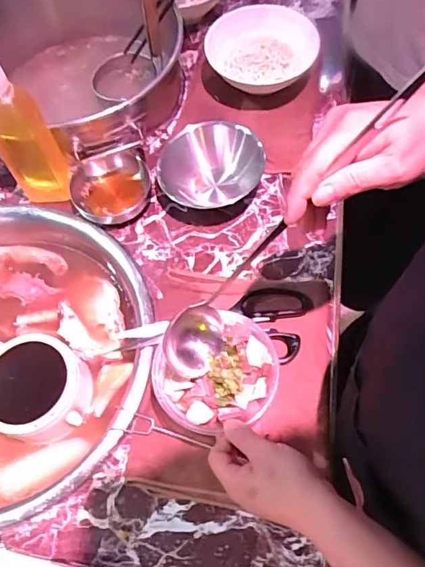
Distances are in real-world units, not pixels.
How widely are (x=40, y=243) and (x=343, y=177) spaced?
524mm

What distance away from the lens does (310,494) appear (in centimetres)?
38.7

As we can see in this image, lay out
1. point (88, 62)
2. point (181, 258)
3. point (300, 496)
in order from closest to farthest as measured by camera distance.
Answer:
point (300, 496) → point (181, 258) → point (88, 62)

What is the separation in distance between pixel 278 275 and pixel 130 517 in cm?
35.0

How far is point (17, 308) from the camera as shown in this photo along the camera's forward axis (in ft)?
2.242

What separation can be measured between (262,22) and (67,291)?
1.730 feet

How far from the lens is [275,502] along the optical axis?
394 mm

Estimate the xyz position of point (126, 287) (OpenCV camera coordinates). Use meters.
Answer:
(-0.121, 0.006, 0.660)

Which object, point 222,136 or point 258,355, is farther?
point 222,136

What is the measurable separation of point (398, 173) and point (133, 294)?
15.86 inches

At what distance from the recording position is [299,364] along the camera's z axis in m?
0.569

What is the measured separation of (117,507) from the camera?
51.4 cm

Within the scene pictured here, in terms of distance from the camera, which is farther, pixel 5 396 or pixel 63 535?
pixel 5 396

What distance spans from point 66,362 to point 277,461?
0.306 meters

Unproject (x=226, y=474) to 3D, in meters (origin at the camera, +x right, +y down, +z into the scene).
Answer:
(0.013, 0.183, 0.435)

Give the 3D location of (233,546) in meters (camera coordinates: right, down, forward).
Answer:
(0.023, 0.284, 0.487)

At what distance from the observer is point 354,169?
1.157ft

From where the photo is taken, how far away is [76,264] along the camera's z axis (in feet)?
2.314

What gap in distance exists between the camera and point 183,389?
499 mm

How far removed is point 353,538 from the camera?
360mm

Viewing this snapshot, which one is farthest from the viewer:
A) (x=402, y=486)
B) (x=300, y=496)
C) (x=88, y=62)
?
(x=88, y=62)

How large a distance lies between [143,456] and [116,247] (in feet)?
0.947
